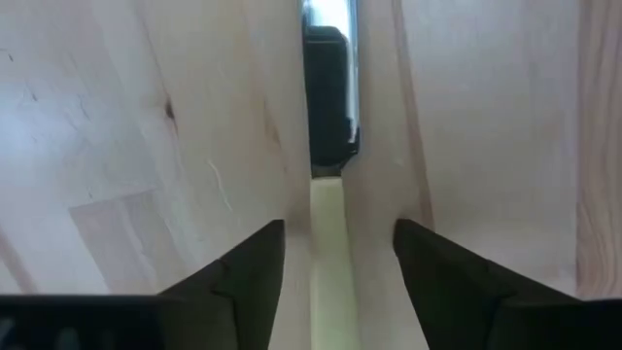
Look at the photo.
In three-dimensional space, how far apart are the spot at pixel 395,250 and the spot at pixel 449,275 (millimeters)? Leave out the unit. 24
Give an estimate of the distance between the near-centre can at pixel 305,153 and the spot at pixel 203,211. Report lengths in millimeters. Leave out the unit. not in the image
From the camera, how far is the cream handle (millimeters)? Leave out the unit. 94
